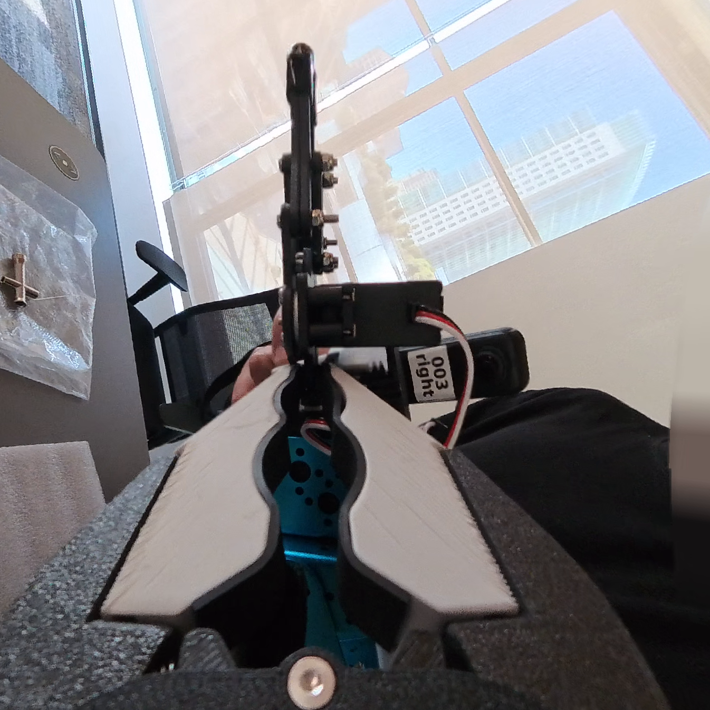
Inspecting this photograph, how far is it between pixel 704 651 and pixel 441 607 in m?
0.289

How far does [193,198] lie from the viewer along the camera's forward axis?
234.3cm

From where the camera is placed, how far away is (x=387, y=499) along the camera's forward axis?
81mm

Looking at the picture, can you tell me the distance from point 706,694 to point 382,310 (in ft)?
0.936

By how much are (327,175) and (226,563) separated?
0.408 ft

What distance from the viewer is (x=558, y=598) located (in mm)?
64

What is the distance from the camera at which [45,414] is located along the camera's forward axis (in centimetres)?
29.4

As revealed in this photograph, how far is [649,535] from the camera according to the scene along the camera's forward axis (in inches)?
11.64

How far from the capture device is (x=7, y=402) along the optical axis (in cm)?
26.9

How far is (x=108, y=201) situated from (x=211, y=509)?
1.788 feet

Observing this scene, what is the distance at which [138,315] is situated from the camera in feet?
4.971

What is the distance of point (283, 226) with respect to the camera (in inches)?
5.25

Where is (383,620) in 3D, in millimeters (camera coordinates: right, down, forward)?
(5, 45, 67)

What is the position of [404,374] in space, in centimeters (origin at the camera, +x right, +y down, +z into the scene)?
(3.4, 1.5, 31.2)

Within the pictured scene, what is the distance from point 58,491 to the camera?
27.4cm

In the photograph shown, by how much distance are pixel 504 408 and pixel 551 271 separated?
1333 mm

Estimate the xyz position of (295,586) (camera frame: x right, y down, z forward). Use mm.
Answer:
(-21, 80, 137)

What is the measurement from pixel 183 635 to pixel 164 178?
2831mm
